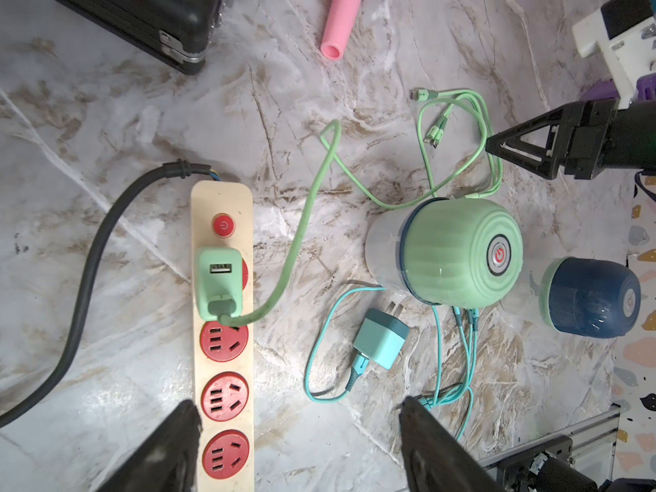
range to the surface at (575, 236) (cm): 52.6
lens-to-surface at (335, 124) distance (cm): 27.4
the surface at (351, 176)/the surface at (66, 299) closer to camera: surface at (66, 299)
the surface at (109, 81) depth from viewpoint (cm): 18.7
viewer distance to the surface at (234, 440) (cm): 20.9
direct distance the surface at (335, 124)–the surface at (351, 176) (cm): 5.0
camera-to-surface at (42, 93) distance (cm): 16.9
